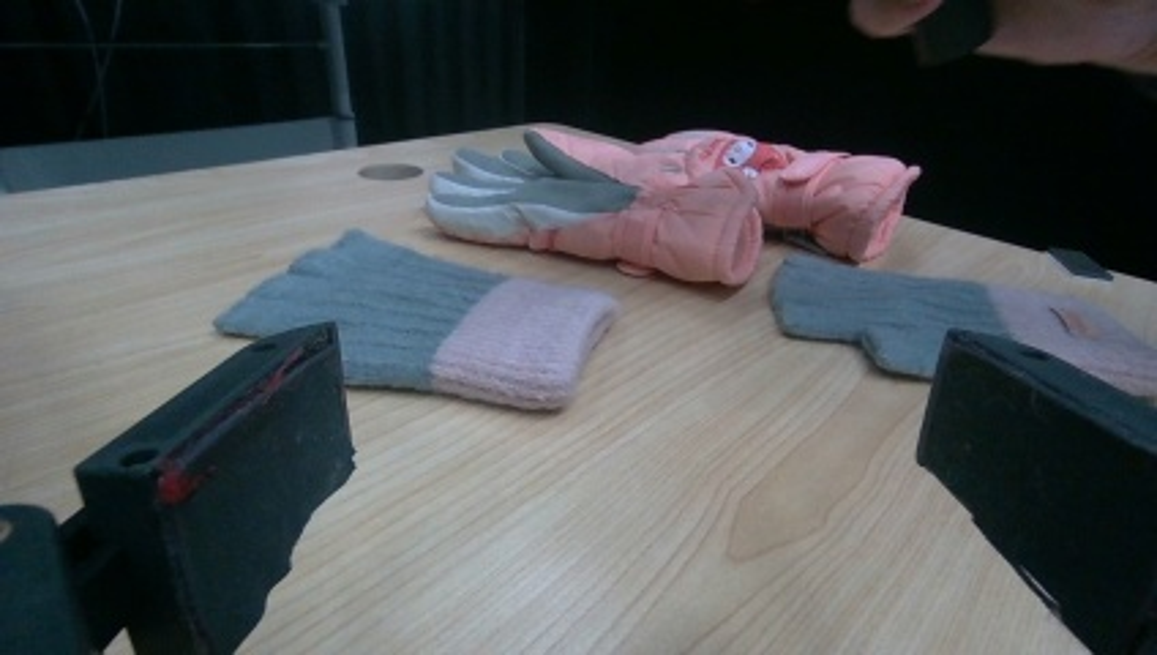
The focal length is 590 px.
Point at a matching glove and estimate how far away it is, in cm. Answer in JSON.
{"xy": [459, 331], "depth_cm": 23.3}
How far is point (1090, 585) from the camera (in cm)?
6.3
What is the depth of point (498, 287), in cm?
26.9
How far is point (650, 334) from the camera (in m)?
0.269
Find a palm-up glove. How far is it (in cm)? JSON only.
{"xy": [686, 230], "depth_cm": 28.9}
